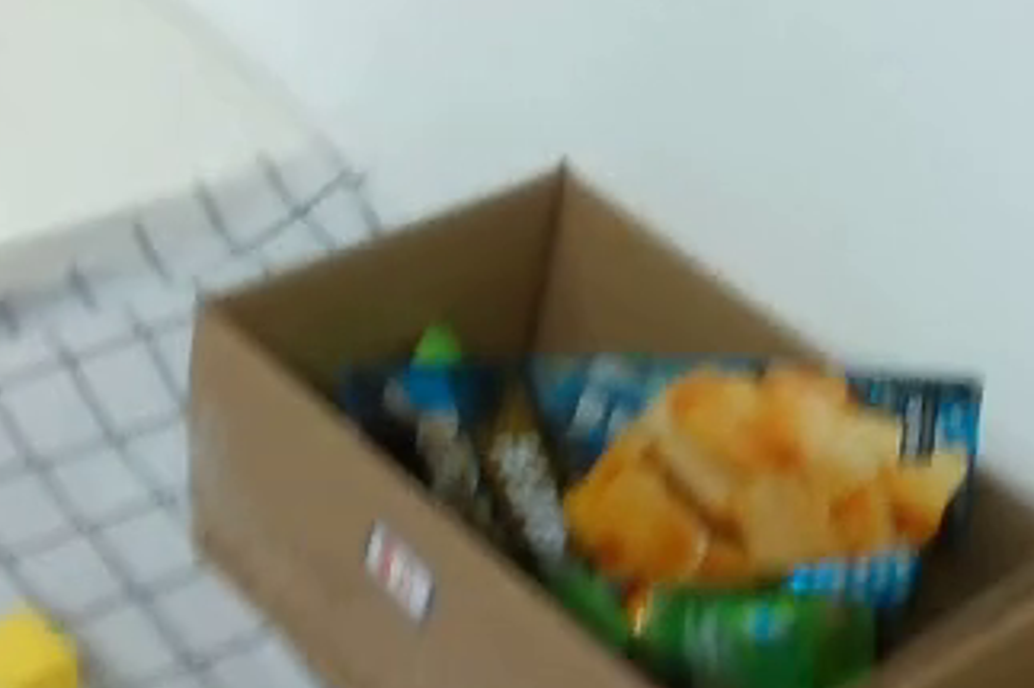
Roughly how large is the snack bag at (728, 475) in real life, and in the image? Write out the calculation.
Real size: about 14.3 cm
Opposite edges: (569, 462), (958, 495)
Apparent size = sqrt((958 - 569)^2 + (495 - 462)^2) = 390 px
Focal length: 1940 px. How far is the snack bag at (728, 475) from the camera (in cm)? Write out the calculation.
Distance from the camera = focal length * real size / apparent size = 1940 * 14.3 / 390 = 71.1 cm
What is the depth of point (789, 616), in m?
0.74
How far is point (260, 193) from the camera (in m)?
1.05
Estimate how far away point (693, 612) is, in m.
0.75
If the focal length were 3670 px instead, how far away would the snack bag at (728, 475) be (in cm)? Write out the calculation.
Distance from the camera = focal length * real size / apparent size = 3670 * 14.3 / 390 = 134.6 cm
